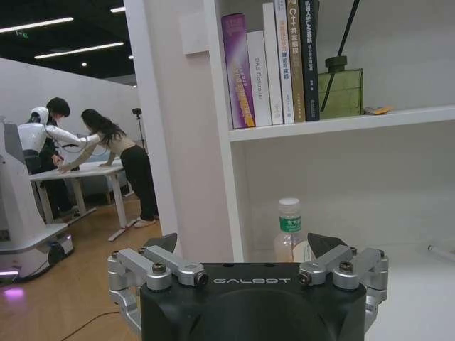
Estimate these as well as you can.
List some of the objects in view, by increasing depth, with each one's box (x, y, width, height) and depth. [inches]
1. black book: [299, 0, 21, 121]; 18.7 in
2. white book: [263, 3, 20, 122]; 19.1 in
3. white book: [274, 0, 20, 124]; 19.5 in
4. white book: [247, 31, 25, 95]; 19.7 in
5. purple book: [222, 13, 33, 116]; 19.7 in
6. white table: [365, 242, 90, 99]; 20.1 in
7. brown book: [287, 0, 19, 122]; 20.1 in
8. clear plastic bottle: [274, 198, 35, 64]; 20.6 in
9. green glass bottle: [318, 56, 45, 63]; 21.8 in
10. white robot: [0, 107, 97, 171]; 88.9 in
11. white table: [30, 159, 104, 82]; 123.5 in

